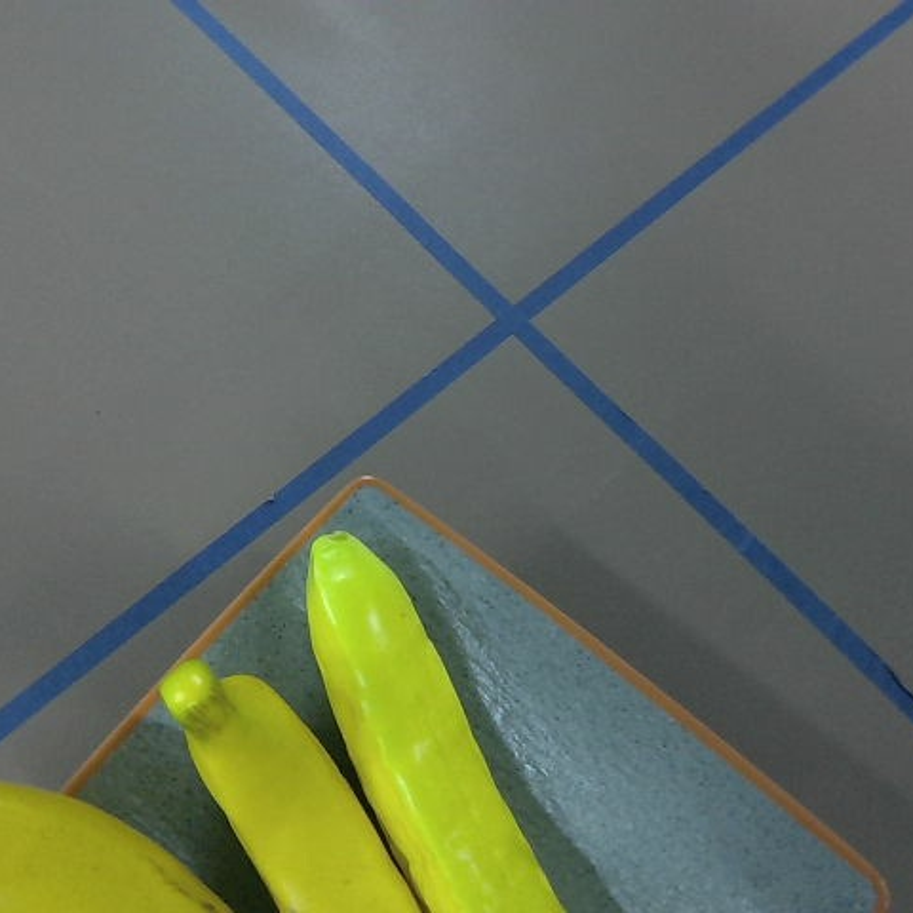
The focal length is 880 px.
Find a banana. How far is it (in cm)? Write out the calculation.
Position in the image: (305, 832)
Opposite edges: (234, 826), (334, 767)
Size in pixels = √((334 - 234)² + (826 - 767)²) = 116 px
Actual size ≈ 3.2 cm
Depth = focal length × actual size / size in pixels = 880 × 3.2 / 116 = 24.3 cm
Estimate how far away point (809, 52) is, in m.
0.459
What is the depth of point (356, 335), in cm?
39.3
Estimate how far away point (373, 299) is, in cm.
39.9
